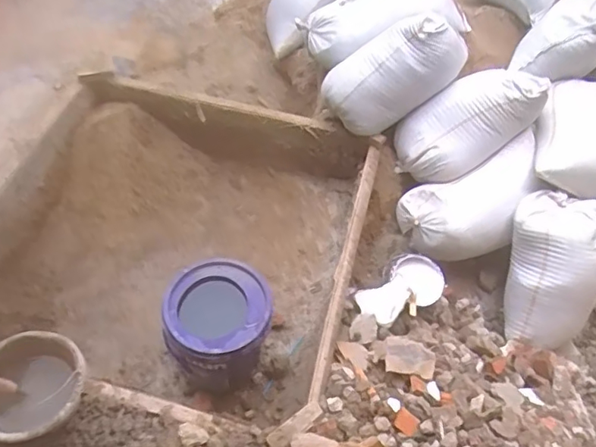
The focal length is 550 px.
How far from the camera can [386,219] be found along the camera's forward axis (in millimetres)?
1934

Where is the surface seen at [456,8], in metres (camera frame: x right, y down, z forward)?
(0.527, -0.713, 1.807)

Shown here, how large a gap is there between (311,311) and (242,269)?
1.286 feet

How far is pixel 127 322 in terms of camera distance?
1.751m

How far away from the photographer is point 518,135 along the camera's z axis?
1779 mm

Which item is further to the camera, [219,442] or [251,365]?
[251,365]

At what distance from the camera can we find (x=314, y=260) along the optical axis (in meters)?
1.926

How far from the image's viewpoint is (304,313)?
1827 mm

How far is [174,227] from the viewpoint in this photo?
1.998 metres

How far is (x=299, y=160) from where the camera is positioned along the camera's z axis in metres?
2.015

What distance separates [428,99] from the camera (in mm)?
1799

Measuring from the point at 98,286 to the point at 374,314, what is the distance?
889 mm

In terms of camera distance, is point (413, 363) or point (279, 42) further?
point (279, 42)

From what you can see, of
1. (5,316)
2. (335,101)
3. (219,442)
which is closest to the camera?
(219,442)

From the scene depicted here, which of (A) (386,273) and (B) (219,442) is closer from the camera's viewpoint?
(B) (219,442)

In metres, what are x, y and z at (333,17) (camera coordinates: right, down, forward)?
(0.121, -0.709, 1.869)

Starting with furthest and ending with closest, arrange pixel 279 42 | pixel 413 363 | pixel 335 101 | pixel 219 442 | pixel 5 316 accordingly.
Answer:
pixel 279 42
pixel 335 101
pixel 5 316
pixel 413 363
pixel 219 442

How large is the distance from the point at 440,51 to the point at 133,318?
4.205 feet

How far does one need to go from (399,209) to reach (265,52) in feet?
2.993

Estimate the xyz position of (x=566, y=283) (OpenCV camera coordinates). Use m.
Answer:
(0.802, 0.180, 1.626)

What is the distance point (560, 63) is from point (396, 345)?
1.084 meters

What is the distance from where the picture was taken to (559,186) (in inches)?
68.05

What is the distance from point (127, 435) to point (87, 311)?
56.4 cm
